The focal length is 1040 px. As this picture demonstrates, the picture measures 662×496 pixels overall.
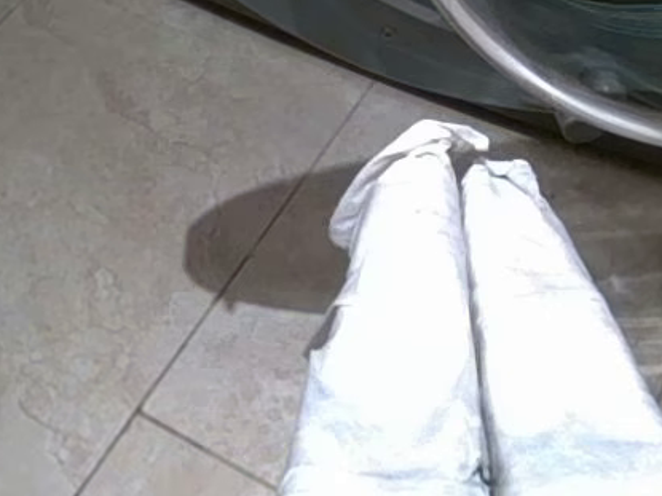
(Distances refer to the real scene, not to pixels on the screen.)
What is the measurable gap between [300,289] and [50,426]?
0.708ft

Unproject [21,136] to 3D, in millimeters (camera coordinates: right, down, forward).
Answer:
(-269, -97, 909)

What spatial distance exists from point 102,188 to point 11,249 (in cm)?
8.9

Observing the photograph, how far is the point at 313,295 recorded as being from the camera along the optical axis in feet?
2.714

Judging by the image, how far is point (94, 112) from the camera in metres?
0.924

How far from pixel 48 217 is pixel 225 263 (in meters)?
0.155

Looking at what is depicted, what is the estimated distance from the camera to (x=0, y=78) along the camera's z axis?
0.944 meters

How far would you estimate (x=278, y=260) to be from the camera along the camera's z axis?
2.768 feet

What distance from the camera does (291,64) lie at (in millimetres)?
953

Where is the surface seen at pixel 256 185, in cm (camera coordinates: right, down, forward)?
(-6.4, -5.2, 88.3)

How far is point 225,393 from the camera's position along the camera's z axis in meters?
0.786

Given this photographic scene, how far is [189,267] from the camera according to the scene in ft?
2.762

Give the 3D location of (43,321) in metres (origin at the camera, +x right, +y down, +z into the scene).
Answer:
(-0.224, 0.057, 0.817)

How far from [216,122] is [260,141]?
0.147ft

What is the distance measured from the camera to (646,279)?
837mm

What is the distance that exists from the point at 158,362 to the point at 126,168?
0.614 feet

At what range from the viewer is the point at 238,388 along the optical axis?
787 millimetres
